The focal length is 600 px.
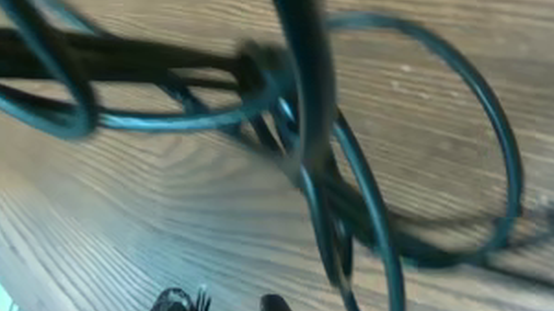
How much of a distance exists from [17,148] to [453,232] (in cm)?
61.9

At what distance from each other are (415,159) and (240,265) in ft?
0.513

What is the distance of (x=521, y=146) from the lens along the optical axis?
0.281 m

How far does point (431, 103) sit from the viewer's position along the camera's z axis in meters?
0.317

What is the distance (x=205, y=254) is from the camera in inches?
17.62

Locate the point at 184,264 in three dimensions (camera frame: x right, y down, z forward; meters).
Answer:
(-0.071, 0.083, 0.464)

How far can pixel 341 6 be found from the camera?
1.198 ft

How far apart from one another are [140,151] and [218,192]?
119 mm

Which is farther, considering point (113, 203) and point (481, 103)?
point (113, 203)

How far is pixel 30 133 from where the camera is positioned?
725 millimetres

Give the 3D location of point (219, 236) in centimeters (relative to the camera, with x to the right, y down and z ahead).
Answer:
(-4.2, 5.8, 43.6)

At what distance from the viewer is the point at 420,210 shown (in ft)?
1.044

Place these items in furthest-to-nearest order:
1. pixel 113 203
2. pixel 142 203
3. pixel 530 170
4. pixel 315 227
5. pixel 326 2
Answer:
1. pixel 113 203
2. pixel 142 203
3. pixel 326 2
4. pixel 315 227
5. pixel 530 170

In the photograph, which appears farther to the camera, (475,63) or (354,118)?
(354,118)

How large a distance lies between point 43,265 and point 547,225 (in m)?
0.551

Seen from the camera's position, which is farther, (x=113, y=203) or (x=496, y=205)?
(x=113, y=203)

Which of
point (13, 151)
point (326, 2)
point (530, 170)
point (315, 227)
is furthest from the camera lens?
point (13, 151)

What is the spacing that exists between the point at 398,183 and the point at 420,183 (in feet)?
0.044

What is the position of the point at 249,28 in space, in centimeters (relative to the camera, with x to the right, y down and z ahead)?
(-2.0, -9.2, 42.8)

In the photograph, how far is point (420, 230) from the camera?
12.50 inches

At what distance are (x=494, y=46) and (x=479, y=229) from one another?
0.088 meters

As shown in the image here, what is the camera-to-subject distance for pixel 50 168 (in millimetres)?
668

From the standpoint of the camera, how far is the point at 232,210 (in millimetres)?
428
